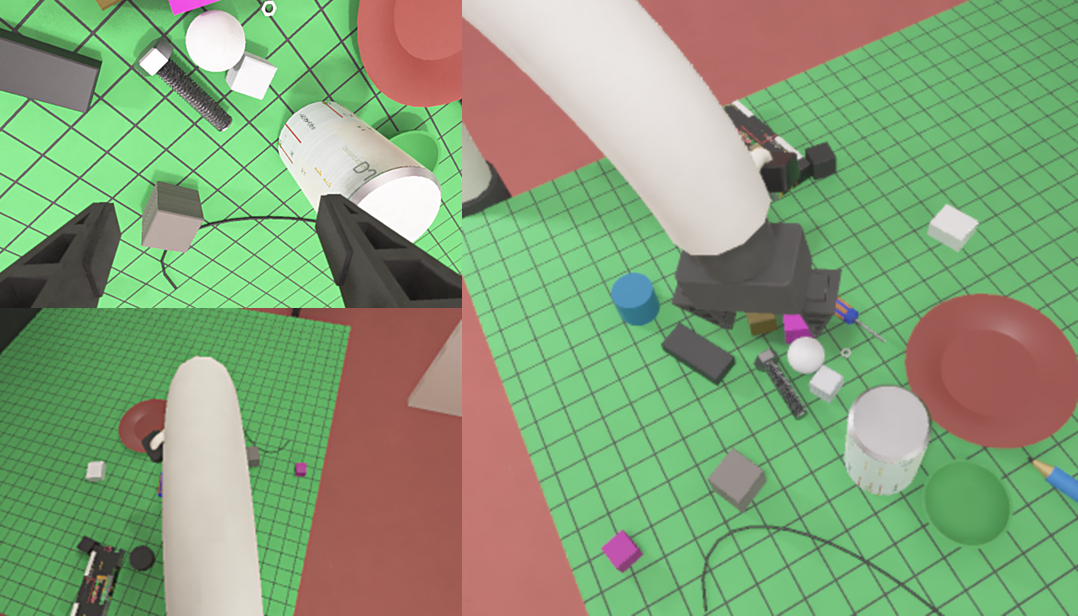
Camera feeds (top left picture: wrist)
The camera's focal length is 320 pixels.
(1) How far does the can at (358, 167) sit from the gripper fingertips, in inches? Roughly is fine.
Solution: approximately 4in
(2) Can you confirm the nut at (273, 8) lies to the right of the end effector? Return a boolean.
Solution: true
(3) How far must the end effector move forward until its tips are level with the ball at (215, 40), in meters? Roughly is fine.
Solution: approximately 0.11m
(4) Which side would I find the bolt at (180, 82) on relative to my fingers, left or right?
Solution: left
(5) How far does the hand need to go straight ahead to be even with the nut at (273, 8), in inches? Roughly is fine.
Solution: approximately 6in
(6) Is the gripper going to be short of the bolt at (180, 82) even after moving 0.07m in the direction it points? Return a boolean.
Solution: true
